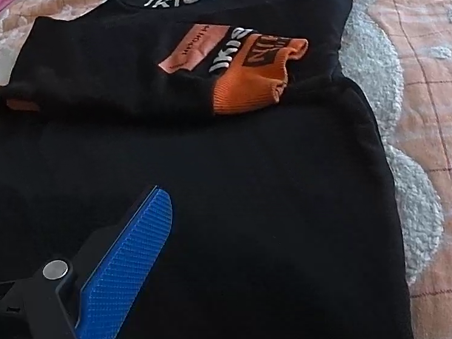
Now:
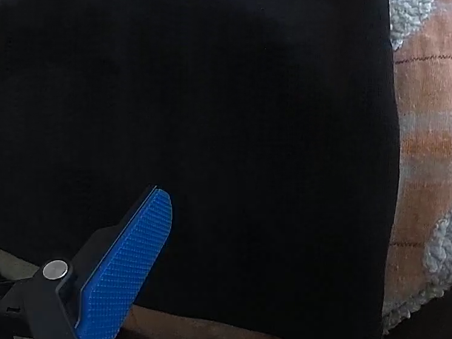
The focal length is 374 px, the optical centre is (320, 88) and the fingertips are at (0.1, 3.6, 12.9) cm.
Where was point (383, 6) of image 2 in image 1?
[399, 248]
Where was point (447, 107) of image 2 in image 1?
out of view
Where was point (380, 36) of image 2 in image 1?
[397, 277]
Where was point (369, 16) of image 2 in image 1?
[387, 262]
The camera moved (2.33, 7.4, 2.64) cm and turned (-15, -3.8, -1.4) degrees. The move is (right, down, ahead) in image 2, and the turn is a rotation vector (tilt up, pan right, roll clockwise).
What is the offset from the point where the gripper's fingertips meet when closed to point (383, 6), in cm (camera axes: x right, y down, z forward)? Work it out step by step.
In image 1: (399, 248)
Lens distortion: too large to triangulate
Depth by eye ≈ 16.3 cm
Right of the camera = (x − centre x) × depth ÷ focal length = (383 − 320) × 16.3 ÷ 374 = 2.7 cm
Down from the camera = (y − centre y) × depth ÷ focal length = (6 − 88) × 16.3 ÷ 374 = -3.6 cm
From the fingertips = (right, down, depth) − fingertips = (2.7, -3.6, 16.3) − (0.1, 3.6, 12.9) = (2.6, -7.2, 3.4) cm
Between the fingers? no
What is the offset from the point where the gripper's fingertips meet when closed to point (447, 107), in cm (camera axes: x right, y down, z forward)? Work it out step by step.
In image 1: out of view, so can't triangulate
Depth by eye ≈ 14.4 cm
Right of the camera ≈ 5.1 cm
Down from the camera ≈ 0.8 cm
From the fingertips = (right, down, depth) − fingertips = (5.1, 0.8, 14.4) − (0.1, 3.6, 12.9) = (5.0, -2.8, 1.5) cm
Between the fingers? no
